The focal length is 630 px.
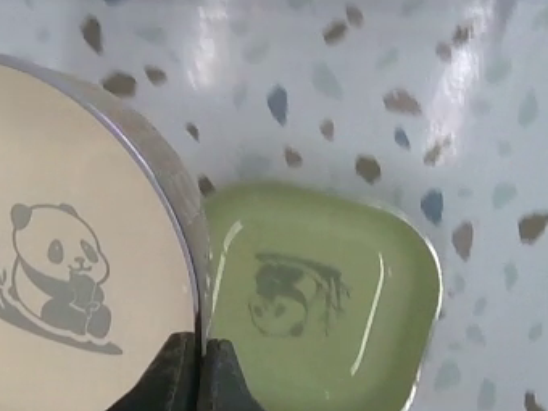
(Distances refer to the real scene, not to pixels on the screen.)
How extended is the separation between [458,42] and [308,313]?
0.556 ft

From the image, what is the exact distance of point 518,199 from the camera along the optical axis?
1.168ft

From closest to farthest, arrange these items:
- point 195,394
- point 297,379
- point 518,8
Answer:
point 195,394
point 518,8
point 297,379

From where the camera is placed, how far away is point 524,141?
0.35 meters

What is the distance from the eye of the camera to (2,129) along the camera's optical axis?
0.16m

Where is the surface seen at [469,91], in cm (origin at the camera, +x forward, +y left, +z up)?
(34.7, -10.4, 6.1)

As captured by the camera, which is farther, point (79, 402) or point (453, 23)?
point (453, 23)

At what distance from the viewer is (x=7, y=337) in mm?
177

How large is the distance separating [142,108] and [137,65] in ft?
0.08

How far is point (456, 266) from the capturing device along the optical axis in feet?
1.19

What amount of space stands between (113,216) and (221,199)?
20.1 cm

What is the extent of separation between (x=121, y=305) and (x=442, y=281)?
0.788 feet

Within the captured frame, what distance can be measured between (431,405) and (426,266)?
0.09m

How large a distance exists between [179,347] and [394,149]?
9.73 inches

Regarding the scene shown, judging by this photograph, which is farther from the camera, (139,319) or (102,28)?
(102,28)

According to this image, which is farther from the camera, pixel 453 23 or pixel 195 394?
pixel 453 23

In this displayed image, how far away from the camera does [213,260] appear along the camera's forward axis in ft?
1.19

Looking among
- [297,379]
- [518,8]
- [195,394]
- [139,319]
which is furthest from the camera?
[297,379]

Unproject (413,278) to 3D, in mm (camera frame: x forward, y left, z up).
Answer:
(361, -79, -42)

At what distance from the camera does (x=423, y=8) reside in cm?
34.1

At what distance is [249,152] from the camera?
1.161 feet

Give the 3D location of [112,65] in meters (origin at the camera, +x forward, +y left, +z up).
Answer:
(0.347, 0.090, 0.077)

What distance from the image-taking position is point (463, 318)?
36.7cm
